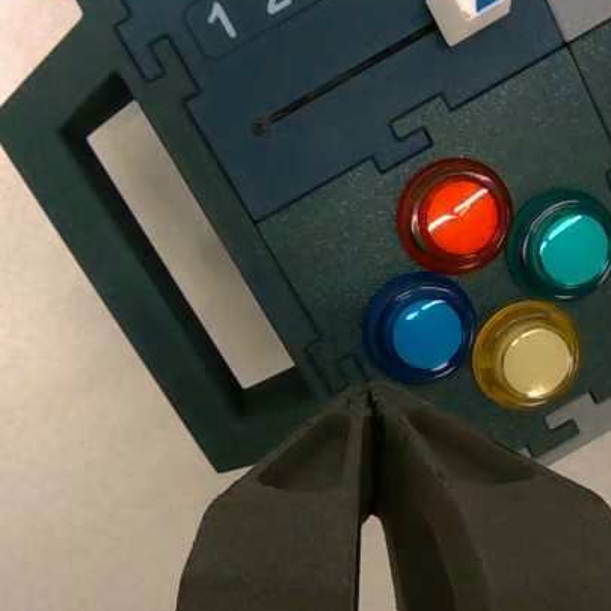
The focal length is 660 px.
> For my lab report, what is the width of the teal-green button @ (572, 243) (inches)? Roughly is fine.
Probably around 1 in.
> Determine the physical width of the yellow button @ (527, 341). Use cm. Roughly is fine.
About 3 cm.
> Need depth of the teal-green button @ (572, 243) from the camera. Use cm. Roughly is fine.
Maybe 18 cm.
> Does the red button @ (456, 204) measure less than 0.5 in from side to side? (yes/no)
No.
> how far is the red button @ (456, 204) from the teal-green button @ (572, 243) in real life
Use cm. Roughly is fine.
Roughly 4 cm.
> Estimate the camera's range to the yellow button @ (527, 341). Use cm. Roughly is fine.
Roughly 19 cm.
